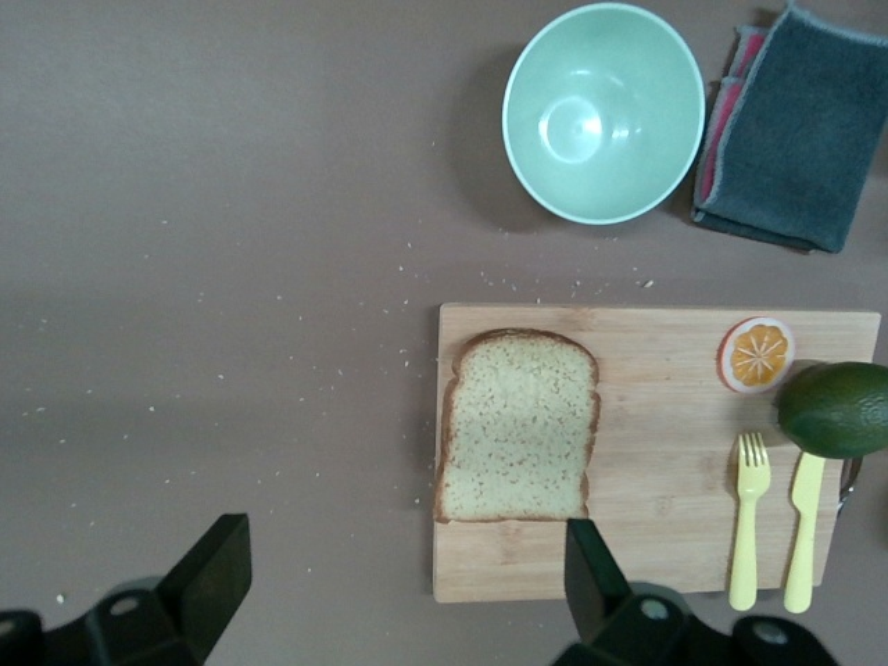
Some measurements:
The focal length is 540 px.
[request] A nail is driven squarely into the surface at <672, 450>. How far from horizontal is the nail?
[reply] 88°.
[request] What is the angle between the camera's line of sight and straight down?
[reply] 14°.
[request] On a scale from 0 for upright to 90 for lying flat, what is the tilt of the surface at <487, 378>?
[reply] 84°.
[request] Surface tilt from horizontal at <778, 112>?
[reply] 2°.
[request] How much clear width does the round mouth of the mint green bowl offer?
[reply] 4 inches.
